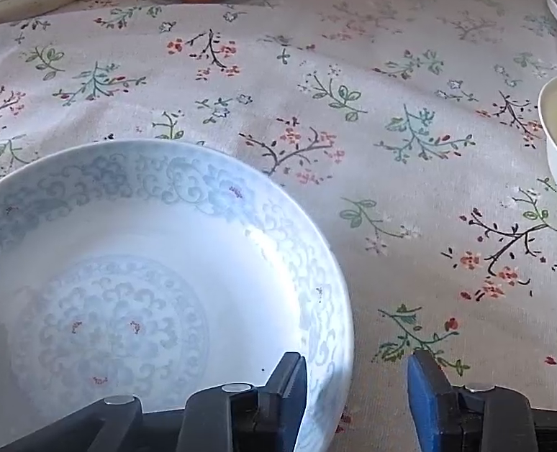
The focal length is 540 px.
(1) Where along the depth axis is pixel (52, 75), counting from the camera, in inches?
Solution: 13 in
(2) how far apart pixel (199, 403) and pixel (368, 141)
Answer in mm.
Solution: 221 mm
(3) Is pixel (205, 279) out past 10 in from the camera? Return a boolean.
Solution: false
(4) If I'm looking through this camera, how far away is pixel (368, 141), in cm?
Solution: 29 cm
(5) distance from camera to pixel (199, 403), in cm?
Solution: 9 cm
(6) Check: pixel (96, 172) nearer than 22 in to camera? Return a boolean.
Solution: true
